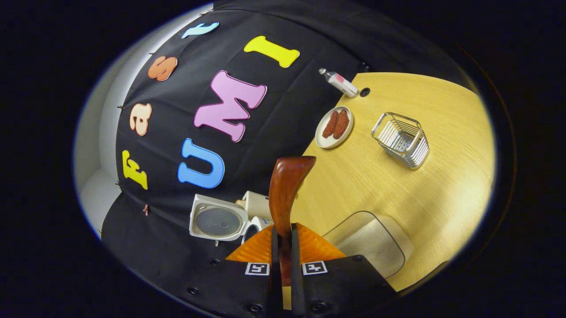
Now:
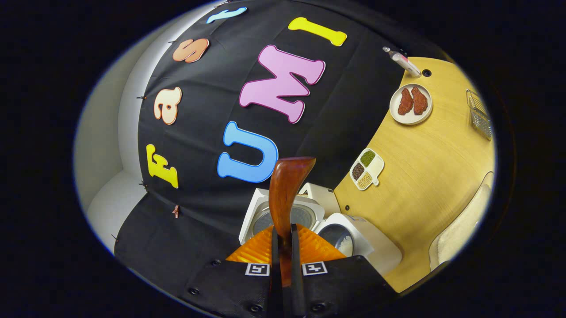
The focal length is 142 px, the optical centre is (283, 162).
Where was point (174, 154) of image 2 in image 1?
[145, 161]
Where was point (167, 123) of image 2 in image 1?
[139, 134]
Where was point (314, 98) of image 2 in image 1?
[254, 120]
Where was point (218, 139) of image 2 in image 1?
[178, 152]
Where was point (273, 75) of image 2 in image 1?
[221, 100]
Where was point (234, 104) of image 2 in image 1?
[190, 124]
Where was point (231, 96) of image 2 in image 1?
[188, 117]
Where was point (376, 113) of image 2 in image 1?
[312, 132]
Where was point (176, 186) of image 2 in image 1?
[145, 188]
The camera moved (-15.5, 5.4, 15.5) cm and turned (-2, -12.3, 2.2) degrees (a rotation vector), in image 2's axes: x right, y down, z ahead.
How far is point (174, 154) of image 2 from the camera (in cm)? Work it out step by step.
Match in image 1: (145, 161)
Lens distortion: too large to triangulate
Estimated depth ~ 64.8 cm
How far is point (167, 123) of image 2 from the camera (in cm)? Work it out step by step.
Match in image 1: (139, 134)
Lens distortion: too large to triangulate
Estimated depth ~ 58.9 cm
